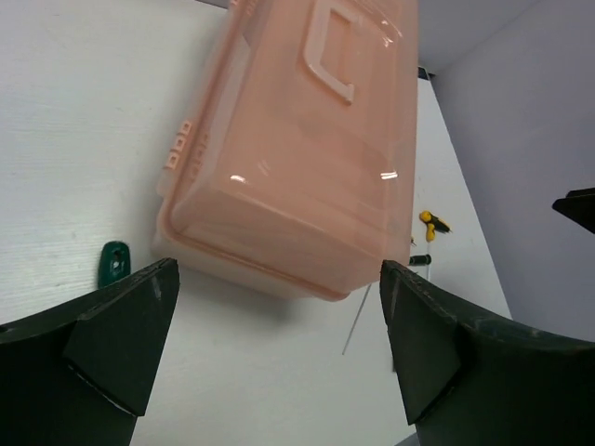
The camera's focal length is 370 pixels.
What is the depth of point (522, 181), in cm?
78.2
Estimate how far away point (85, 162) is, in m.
0.398
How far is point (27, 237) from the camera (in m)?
0.350
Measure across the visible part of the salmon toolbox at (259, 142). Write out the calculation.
Physical size ≈ 23.8 cm
Edges: (174, 137), (415, 153)
Size in the image = √((415 - 174)² + (153 - 137)²) = 242 px
